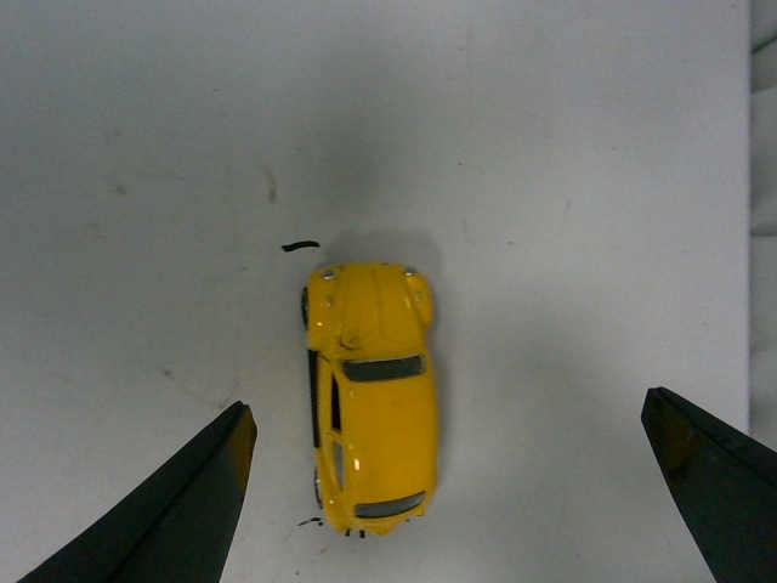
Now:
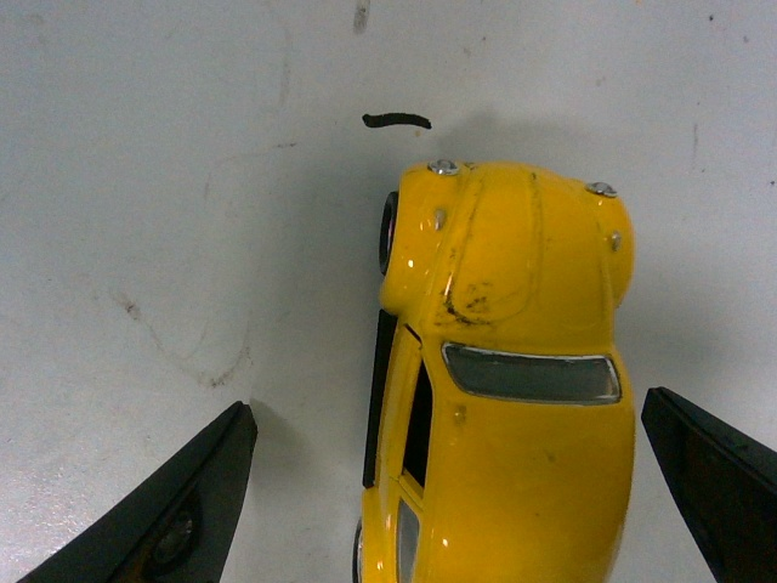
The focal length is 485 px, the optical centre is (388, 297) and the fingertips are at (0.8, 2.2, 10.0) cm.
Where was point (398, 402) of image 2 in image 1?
[324, 395]
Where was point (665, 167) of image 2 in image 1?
[451, 244]
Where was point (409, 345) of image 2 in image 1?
[325, 365]
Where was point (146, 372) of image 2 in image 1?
[181, 407]
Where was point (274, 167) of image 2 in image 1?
[237, 282]
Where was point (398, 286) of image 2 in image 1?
[315, 336]
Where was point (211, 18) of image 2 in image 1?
[191, 208]
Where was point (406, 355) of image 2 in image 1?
[324, 370]
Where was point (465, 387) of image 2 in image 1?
[354, 380]
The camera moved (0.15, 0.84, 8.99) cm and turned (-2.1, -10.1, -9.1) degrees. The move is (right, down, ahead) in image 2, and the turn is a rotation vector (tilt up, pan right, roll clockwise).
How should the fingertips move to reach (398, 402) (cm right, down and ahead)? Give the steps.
Match in image 1: (324, 395)
Lens distortion: small
Corrected for the turn = (324, 395) rotated by (2.1, 10.1, 9.1) degrees = (397, 371)
Shift in y = 371 - 402 = -31 px
Pixels from centre = 371 - 297 = 74 px
Depth = (focal length × move down - pixels from centre × move ahead) / shift = (485 × 0.84 - 74 × 8.99) / (-31) = (407.4 - 665.26) / (-31) = -257.86 / (-31) = 8.3 cm
Right of the camera = (x - centre x) × depth / focal length = (398 - 388) × 8.3 / 485 = 0.2 cm
Down from the camera = (y - centre y) × depth / focal length = (402 - 297) × 8.3 / 485 = 1.8 cm
From the fingertips = (right, down, depth) - fingertips = (0.2, 1.8, 8.3) - (0.8, 2.2, 10.0) = (-0.6, -0.4, -1.7) cm
If I closed now, would that point be between the fingertips? maybe
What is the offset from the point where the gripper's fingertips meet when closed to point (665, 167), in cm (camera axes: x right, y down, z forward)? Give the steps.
Match in image 1: (451, 244)
Lens distortion: small
Corrected for the turn = (451, 244) rotated by (2.1, 10.1, 9.1) degrees = (551, 242)
Shift in x = 551 - 665 = -114 px
Pixels from centre = 551 - 388 = 163 px
Depth = (focal length × move right - pixels from centre × move ahead) / shift = (485 × 0.15 - 163 × 8.99) / (-114) = (72.75 - 1465.37) / (-114) = -1392.62 / (-114) = 12.2 cm
Right of the camera = (x - centre x) × depth / focal length = (665 - 388) × 12.2 / 485 = 7.0 cm
Down from the camera = (y - centre y) × depth / focal length = (167 - 297) × 12.2 / 485 = -3.3 cm
From the fingertips = (right, down, depth) - fingertips = (7.0, -3.3, 12.2) - (0.8, 2.2, 10.0) = (6.2, -5.5, 2.2) cm
If I closed now, would that point be between the fingertips? no
